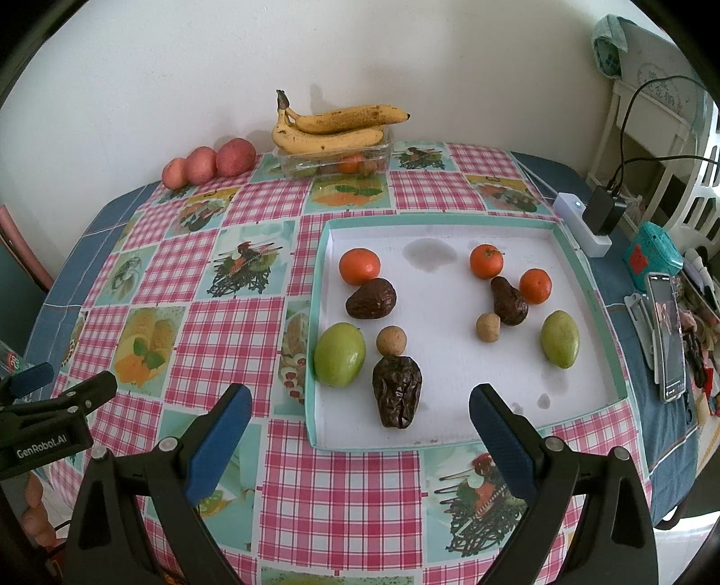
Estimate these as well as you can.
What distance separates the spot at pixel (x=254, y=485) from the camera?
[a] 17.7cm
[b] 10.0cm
[a]
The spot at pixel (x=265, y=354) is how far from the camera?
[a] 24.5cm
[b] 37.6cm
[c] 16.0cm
[a]
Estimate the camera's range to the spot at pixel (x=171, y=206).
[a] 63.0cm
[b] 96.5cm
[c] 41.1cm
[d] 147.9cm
[c]
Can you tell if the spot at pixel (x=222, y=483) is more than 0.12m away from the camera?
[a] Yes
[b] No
[a]
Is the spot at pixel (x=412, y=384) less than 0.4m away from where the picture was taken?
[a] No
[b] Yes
[b]
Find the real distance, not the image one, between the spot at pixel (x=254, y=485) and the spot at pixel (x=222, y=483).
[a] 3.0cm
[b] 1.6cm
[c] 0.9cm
[a]
